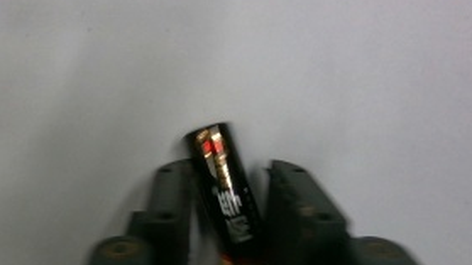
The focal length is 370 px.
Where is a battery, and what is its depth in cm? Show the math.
Position in the image: (225, 191)
Edges: (210, 221), (257, 206)
Apparent span = √((257 − 210)² + (221 − 206)²) = 49 px
Real span ≈ 1.2 cm
Depth = focal length × real span ÷ apparent span = 370 × 1.2 ÷ 49 = 9.1 cm
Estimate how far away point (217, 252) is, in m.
0.102
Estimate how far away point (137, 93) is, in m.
0.110
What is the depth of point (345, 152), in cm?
11.1
